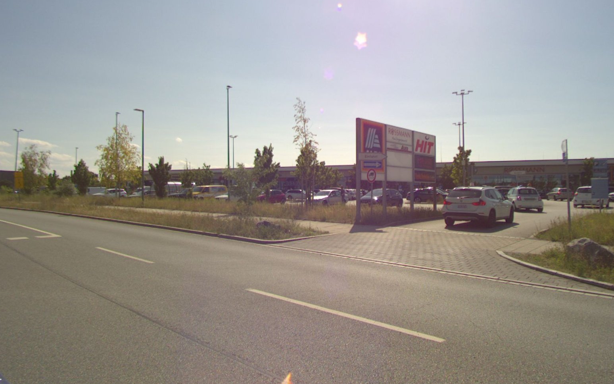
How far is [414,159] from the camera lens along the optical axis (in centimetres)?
2169

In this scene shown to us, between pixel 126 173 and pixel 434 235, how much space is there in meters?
30.6

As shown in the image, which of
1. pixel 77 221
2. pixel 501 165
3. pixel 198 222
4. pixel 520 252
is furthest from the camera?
pixel 501 165

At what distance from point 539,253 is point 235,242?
318 inches

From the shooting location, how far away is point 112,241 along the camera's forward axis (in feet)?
38.1

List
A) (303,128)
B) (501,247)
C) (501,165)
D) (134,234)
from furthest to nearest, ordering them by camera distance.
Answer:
(501,165) → (303,128) → (134,234) → (501,247)

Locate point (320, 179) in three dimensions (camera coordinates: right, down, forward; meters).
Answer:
(0.94, -0.86, 28.17)

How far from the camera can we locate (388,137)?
19.8m

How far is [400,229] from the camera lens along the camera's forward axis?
14755mm

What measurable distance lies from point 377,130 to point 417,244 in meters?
8.96

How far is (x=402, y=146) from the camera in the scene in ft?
68.1

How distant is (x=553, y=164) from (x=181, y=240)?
2771 inches

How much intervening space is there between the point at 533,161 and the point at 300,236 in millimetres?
66793

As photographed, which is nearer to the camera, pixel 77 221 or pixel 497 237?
pixel 497 237

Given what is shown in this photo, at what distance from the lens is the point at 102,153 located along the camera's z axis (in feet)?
118

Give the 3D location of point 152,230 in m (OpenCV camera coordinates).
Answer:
(-5.90, 1.41, 15.22)

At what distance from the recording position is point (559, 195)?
148ft

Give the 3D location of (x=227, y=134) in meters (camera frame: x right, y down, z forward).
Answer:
(-7.13, -5.08, 35.41)

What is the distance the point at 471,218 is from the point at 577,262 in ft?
22.5

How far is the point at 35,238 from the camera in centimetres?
1166

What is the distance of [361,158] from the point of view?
16564 millimetres

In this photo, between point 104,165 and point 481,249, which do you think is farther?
point 104,165

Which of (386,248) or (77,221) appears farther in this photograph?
(77,221)
